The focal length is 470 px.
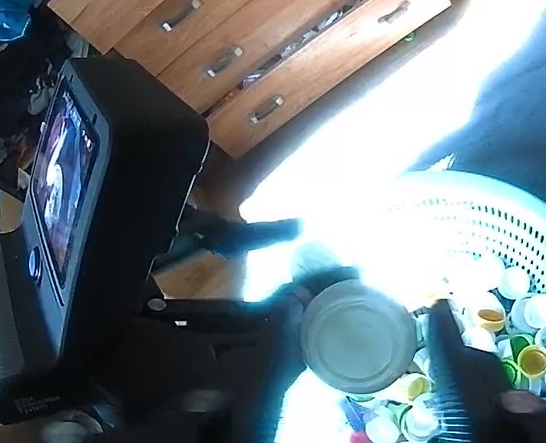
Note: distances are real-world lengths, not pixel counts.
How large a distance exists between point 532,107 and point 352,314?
0.479 m

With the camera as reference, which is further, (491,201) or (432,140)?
(432,140)

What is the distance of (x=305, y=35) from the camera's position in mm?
1111

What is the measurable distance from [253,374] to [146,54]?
1.037 meters

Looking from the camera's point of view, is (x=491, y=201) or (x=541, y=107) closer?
(x=491, y=201)

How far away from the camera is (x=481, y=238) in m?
0.403

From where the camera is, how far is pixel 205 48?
1.049 metres

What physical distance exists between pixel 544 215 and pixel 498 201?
4.7 cm

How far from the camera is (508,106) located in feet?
1.600

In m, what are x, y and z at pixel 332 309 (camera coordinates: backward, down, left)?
(-0.112, 0.021, -0.014)

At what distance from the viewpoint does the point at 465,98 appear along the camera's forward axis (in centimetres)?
52.4

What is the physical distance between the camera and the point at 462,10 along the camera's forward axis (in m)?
1.128

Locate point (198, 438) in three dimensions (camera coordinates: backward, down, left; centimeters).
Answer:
(-7.5, 3.7, 1.4)

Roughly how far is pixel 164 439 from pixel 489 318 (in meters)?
0.385

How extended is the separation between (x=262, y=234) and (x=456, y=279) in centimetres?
33.7

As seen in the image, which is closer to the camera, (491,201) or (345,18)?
(491,201)

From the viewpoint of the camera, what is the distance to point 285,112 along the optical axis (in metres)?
1.283

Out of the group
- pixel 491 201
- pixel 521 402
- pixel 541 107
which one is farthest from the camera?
pixel 541 107

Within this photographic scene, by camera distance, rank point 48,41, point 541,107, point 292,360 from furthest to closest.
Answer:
point 48,41 > point 541,107 > point 292,360

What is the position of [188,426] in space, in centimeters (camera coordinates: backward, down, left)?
(-7.7, 3.6, 1.6)

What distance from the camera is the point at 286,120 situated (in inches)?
51.25

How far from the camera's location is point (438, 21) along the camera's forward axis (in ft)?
3.812

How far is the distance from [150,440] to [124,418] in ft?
0.257
